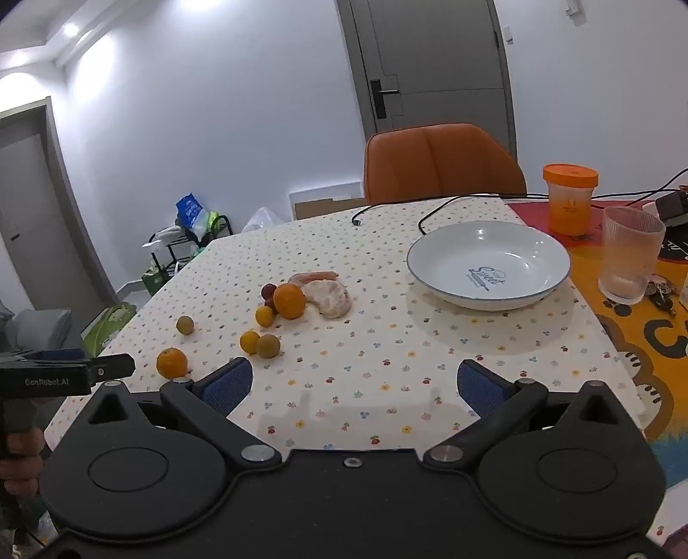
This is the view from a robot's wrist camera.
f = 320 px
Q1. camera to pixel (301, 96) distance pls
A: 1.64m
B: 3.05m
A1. A

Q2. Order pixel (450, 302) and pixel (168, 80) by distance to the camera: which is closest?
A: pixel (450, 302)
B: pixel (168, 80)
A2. A

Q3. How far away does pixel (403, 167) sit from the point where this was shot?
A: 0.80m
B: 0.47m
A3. A

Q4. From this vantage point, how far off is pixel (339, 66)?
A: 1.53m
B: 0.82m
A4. A

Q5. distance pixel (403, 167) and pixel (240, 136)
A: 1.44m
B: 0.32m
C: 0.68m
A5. A

